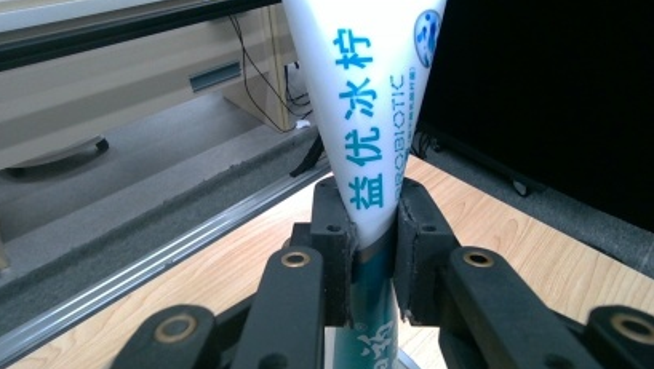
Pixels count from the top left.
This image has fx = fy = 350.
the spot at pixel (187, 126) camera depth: 1.8 metres.
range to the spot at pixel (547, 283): 0.4 metres.
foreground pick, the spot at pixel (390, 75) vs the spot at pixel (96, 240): The spot at pixel (390, 75).
